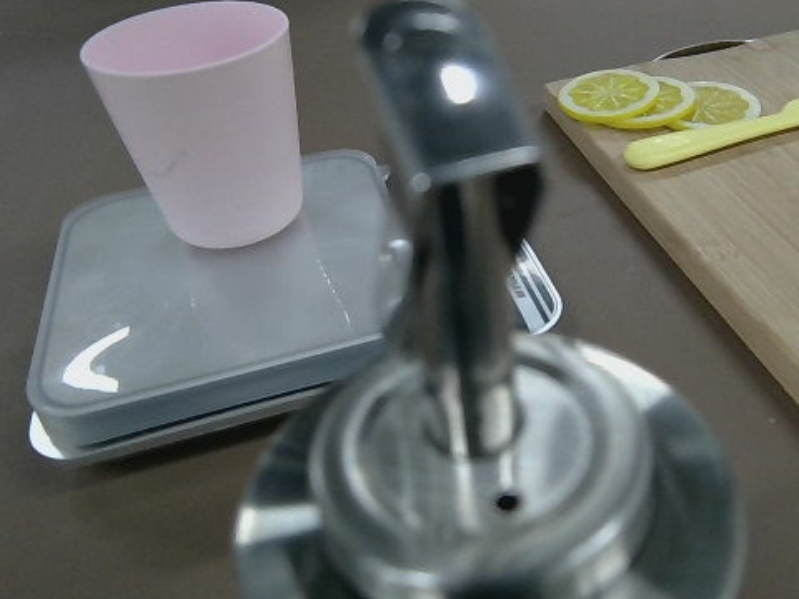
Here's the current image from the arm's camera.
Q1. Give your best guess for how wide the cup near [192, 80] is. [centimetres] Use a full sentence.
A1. The cup near [192, 80] is roughly 6.5cm across.

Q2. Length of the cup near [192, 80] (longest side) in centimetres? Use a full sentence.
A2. The true length of the cup near [192, 80], not its pixel size, is 10.1cm.

